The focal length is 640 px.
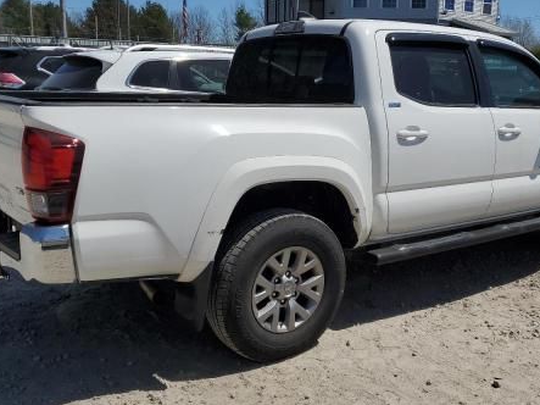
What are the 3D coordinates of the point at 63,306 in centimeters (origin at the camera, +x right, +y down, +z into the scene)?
(-141, 71, 454)

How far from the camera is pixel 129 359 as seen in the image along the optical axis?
12.6 ft

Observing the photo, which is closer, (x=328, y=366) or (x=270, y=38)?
(x=328, y=366)

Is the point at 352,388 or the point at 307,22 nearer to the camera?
the point at 352,388

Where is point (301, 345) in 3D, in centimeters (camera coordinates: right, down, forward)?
(19, 85, 382)

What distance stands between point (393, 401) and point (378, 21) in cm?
248

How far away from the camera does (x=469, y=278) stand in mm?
5236

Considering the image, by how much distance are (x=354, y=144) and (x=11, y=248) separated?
6.32 feet

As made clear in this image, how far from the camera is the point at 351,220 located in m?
3.91

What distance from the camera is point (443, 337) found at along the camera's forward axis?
4137 mm

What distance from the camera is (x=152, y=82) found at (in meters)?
7.08

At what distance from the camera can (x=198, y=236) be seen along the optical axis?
328 cm

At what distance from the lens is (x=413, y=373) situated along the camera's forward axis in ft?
12.0

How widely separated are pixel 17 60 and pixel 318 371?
1004cm

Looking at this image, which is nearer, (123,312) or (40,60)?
(123,312)

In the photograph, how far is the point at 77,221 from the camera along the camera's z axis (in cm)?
301

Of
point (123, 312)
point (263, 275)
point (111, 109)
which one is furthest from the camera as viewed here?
point (123, 312)

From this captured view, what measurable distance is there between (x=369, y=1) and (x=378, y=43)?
3831 centimetres

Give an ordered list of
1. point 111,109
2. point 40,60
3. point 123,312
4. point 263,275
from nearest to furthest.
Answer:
point 111,109
point 263,275
point 123,312
point 40,60

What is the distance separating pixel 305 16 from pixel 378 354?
2.56 metres

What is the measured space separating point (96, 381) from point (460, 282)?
116 inches

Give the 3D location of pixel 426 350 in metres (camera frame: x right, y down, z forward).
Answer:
(0.97, 0.92, 3.95)

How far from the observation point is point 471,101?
449cm
